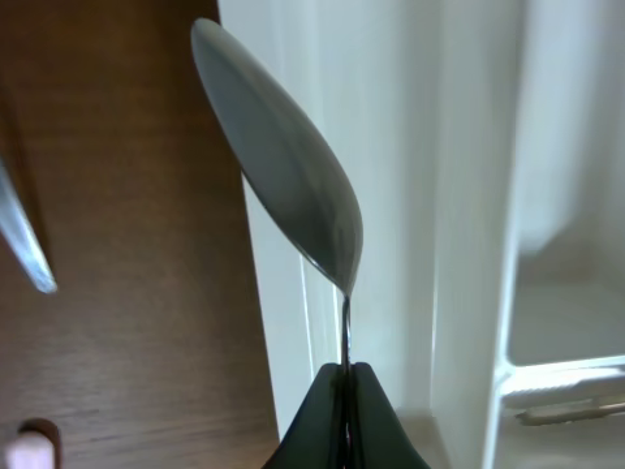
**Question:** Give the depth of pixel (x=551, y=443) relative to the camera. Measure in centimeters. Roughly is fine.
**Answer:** Roughly 23cm from the viewpoint.

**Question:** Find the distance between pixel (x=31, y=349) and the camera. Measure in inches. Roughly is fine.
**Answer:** 9in or so.

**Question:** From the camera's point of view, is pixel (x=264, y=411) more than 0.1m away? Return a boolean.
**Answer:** true

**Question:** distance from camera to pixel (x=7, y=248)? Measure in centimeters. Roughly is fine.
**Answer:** 20cm from the camera.

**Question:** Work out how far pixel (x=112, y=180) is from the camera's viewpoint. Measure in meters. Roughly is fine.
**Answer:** 0.19m.

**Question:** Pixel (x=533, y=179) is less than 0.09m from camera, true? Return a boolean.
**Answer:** false

